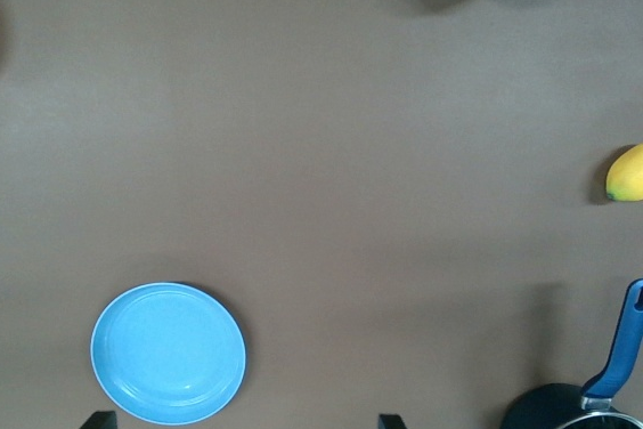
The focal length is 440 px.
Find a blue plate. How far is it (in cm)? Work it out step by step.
Location: (167, 354)
Endpoints: (114, 299), (222, 407)
Apparent size = sqrt((222 - 114)**2 + (407 - 299)**2) = 153 px
Real size ~ 19.8 cm
Distance = focal length * real size / apparent size = 440 * 19.8 / 153 = 56.9 cm
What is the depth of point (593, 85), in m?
0.520
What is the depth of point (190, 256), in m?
0.559
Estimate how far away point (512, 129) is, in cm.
53.0
